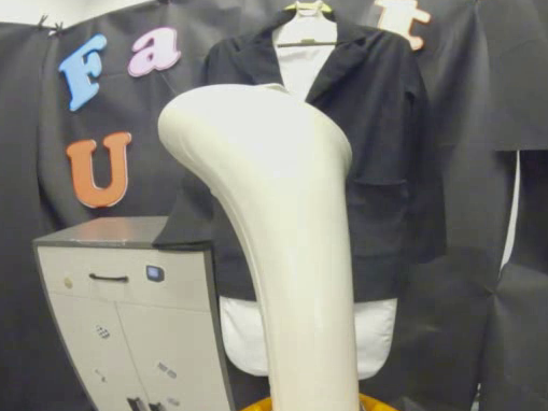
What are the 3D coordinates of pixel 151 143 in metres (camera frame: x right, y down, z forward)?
(-0.422, -0.254, 1.125)

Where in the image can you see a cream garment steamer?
(293, 299)

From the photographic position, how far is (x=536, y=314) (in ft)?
2.50

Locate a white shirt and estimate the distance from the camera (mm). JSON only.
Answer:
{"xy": [307, 58], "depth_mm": 618}

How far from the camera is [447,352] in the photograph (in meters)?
0.98

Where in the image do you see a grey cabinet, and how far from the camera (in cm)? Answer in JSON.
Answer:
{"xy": [132, 330], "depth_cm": 70.9}

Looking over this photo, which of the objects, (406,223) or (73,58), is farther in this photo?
(73,58)

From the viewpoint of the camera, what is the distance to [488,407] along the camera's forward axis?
33.14 inches

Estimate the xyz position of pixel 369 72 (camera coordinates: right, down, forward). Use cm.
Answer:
(16.2, -28.7, 57.7)

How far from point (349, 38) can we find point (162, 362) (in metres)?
0.90

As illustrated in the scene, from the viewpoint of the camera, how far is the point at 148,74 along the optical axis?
3.623 ft

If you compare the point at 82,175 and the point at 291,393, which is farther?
the point at 82,175

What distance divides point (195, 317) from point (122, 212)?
0.66 meters

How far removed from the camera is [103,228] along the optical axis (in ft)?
2.74

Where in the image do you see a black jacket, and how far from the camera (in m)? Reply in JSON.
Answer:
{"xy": [379, 159], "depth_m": 0.573}

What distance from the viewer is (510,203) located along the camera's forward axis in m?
0.94

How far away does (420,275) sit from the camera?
1009 mm

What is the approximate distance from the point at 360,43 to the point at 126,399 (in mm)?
1144

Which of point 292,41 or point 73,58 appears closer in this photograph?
point 292,41

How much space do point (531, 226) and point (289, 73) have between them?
0.86 metres

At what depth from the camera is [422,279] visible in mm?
1007
